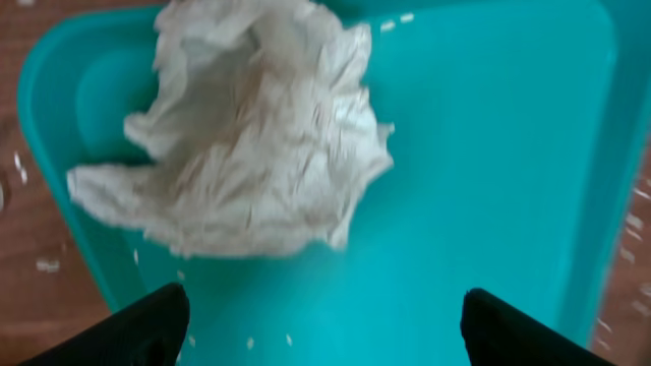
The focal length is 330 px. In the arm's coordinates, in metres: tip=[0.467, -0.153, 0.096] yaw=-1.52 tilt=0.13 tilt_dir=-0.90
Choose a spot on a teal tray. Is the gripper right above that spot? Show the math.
Teal tray: at (507, 79)
Where the gripper would land: (309, 203)
Gap right in the image ≈ 0.107 m
Gap up in the image ≈ 0.055 m
Image right, in the arm's axes = (cos(yaw), sin(yaw)) = (cos(-1.52), sin(-1.52)) = (0.051, -0.999)
Image up, in the arm's axes = (-sin(yaw), cos(yaw)) = (0.999, 0.051)
Move = gap right × image right + gap up × image up = 0.107 × (0.051, -0.999) + 0.055 × (0.999, 0.051) = (0.060, -0.104) m
Goal = tip + move = (0.467, -0.153) + (0.060, -0.104) = (0.527, -0.257) m
Length of the move = √(0.060² + (-0.104)²) = 0.120 m
Lined up (within 0.02 m)? 0.120 ≥ 0.02, so no
